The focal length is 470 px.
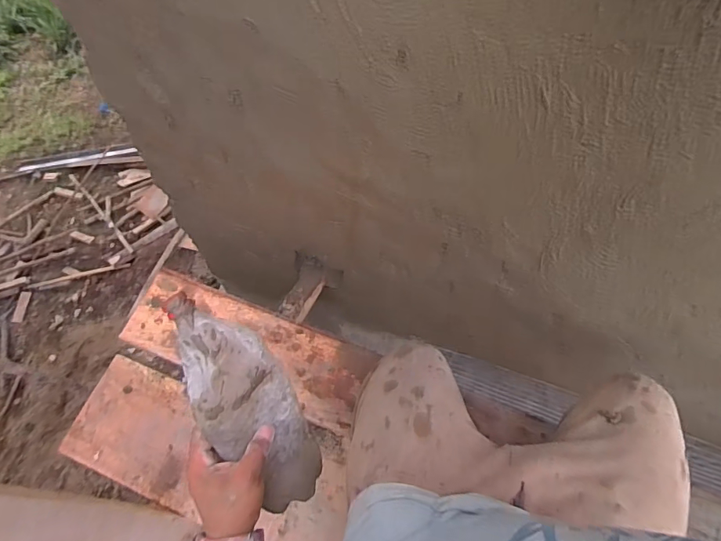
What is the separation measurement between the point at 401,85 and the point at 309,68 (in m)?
0.120

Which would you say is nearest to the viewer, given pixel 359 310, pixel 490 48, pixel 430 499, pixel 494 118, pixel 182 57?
pixel 490 48

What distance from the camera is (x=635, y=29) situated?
1.323ft

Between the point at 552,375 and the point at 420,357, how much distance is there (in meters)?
0.432

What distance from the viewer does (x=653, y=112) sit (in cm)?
46.2

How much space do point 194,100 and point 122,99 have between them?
16.4cm

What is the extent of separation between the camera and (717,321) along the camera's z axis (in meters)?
0.704

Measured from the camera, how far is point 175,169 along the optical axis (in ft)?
3.099

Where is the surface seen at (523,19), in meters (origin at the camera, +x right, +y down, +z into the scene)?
(0.150, -0.232, 0.434)

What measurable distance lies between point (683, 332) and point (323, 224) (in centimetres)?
64.8

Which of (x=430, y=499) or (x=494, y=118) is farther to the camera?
(x=430, y=499)

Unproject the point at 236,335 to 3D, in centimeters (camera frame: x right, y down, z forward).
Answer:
(-13.7, 7.1, 51.7)

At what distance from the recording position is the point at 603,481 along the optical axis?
626mm

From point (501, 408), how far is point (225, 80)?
0.744m

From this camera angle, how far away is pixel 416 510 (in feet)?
1.919

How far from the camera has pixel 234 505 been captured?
466 mm

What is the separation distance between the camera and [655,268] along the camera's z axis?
65.8 centimetres

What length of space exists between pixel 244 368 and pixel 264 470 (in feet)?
0.371

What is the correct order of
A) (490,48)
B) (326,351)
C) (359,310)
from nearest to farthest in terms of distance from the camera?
(490,48) → (326,351) → (359,310)

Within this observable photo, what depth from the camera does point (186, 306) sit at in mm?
502

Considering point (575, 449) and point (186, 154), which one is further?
point (186, 154)

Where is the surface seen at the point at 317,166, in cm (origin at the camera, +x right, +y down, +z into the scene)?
(-6.9, -16.7, 75.4)

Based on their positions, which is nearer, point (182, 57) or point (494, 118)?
point (494, 118)
